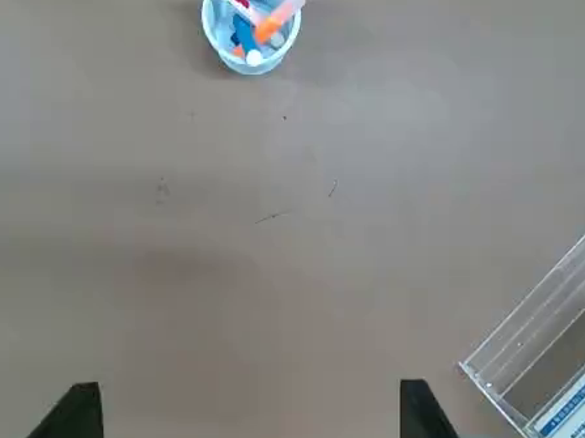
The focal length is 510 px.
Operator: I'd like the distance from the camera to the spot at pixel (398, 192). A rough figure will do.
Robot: About 587 millimetres from the camera.
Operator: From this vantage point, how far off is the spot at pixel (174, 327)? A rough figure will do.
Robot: Roughly 601 millimetres.
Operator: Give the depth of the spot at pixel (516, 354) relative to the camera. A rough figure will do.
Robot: 620 millimetres from the camera.
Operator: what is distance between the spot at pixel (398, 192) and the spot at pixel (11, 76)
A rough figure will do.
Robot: Around 455 millimetres.
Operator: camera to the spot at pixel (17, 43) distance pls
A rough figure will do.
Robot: 545 millimetres.
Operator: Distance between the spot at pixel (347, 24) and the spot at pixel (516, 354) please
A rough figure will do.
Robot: Looks like 440 millimetres.
